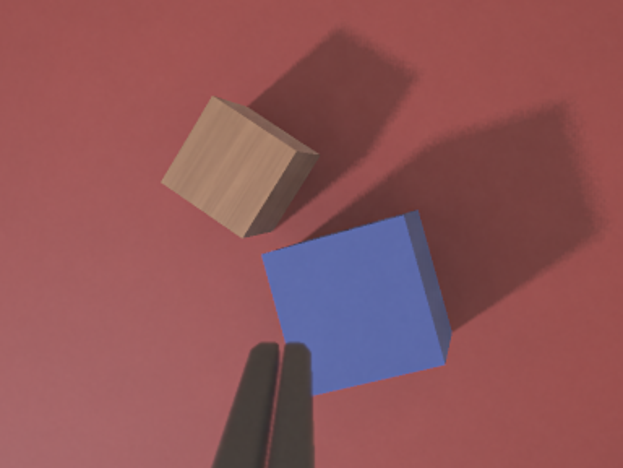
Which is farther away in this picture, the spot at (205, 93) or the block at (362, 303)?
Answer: The spot at (205, 93)
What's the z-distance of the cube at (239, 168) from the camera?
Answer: Roughly 7.1 in
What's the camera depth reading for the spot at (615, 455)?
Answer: Roughly 7.4 in
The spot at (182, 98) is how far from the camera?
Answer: Roughly 8.3 in
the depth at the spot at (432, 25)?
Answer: Roughly 7.6 in
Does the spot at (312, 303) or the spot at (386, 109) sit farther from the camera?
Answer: The spot at (386, 109)
